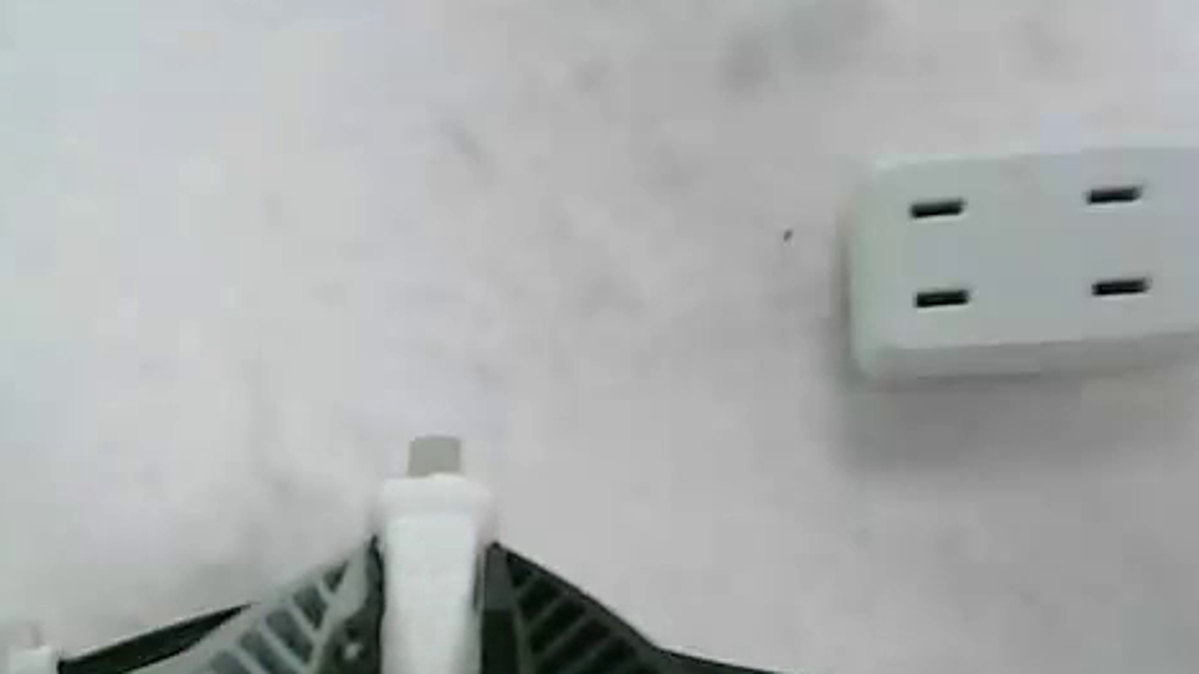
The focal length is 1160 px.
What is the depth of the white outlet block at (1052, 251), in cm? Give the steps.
Real span ≈ 2.9 cm
Opposite edges: (1047, 154), (1060, 371)
Apparent span = √((1060 - 1047)² + (371 - 154)²) = 217 px
Distance from the camera = focal length × real span / apparent span = 1160 × 2.9 / 217 = 15.5 cm
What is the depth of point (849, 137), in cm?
15.8
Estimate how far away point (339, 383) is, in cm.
17.6
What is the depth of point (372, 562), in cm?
13.0
